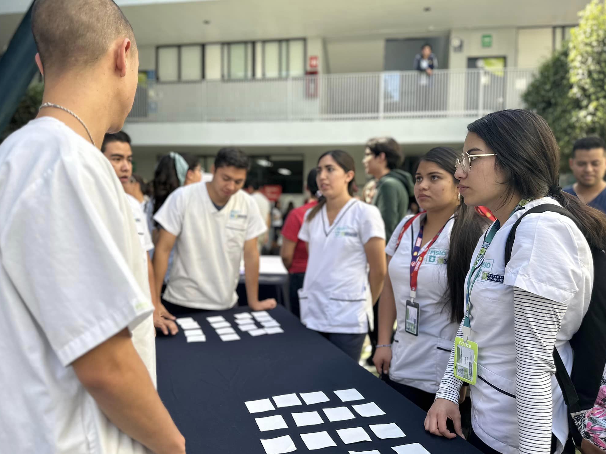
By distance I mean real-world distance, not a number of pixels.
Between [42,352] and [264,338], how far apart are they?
1.67 meters

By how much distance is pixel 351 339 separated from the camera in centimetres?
263

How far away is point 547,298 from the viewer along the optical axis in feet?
3.48

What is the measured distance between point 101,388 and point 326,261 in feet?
6.64

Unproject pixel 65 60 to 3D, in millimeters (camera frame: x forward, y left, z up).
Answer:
(797, 435, 306)

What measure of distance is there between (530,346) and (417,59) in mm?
10704

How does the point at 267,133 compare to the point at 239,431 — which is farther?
the point at 267,133

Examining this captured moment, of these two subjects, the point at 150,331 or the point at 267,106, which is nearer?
the point at 150,331

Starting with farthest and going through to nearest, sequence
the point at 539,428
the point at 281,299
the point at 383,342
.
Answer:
the point at 281,299 > the point at 383,342 > the point at 539,428

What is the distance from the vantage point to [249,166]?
2998 mm

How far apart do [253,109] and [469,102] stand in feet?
18.0

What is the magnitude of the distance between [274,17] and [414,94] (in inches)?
154

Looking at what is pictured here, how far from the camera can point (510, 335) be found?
119cm

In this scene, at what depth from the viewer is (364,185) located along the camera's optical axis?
1252cm

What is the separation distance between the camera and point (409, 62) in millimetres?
13315

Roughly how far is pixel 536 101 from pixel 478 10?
8.93 ft

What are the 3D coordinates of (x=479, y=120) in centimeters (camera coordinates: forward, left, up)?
(133, -54, 33)

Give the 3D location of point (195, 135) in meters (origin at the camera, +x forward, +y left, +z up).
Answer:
(11.43, 2.82, 2.41)

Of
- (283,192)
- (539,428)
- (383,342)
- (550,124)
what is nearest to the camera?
(539,428)

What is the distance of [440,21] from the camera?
10714 millimetres

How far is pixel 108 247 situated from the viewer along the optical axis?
2.21 feet

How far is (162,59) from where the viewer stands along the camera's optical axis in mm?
12661

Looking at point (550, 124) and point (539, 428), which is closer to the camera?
point (539, 428)
